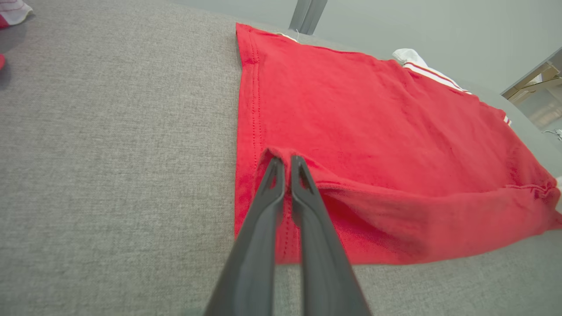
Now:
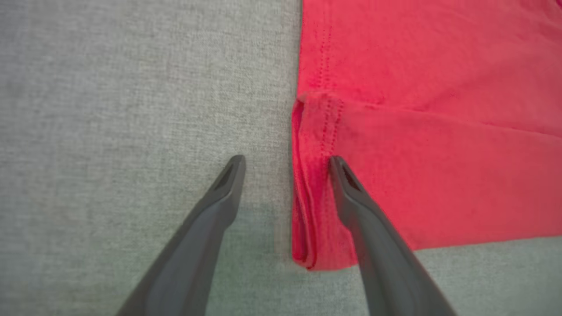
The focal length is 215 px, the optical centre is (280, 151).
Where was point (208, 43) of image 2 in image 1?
[123, 267]
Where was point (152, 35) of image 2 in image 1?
[60, 271]
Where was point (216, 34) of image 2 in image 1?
[132, 255]
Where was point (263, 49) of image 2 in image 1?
[183, 259]
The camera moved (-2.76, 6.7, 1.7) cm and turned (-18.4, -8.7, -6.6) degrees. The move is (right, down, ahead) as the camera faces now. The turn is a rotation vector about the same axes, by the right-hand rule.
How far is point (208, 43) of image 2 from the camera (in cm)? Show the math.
In image 1: (123, 267)
Lens distortion: too large to triangulate
Estimated depth: about 10.8 cm
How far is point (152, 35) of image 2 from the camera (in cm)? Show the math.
In image 1: (60, 271)
Lens distortion: too large to triangulate
Estimated depth: about 10.3 cm
